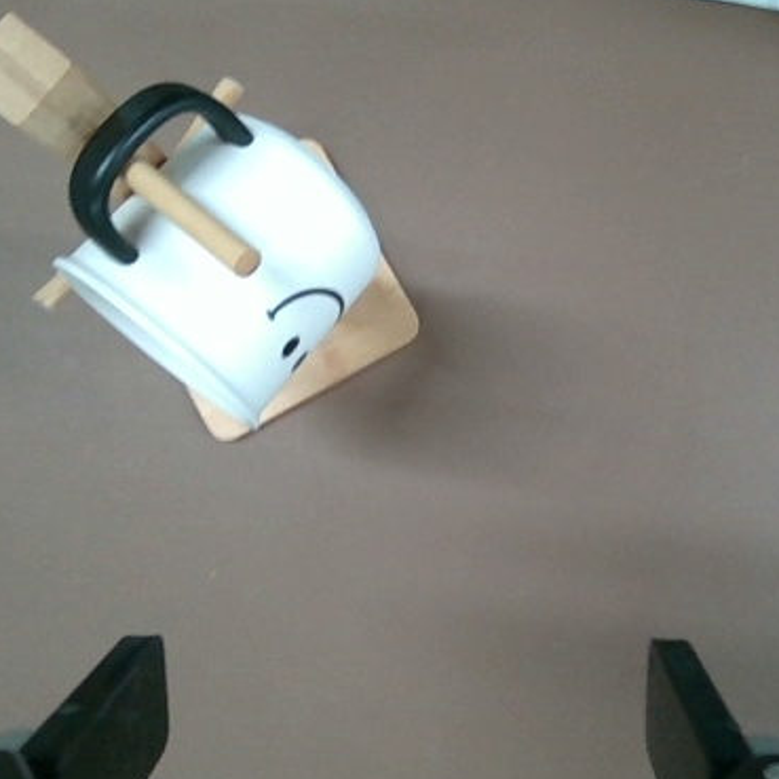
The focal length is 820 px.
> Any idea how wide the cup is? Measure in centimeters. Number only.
10.5
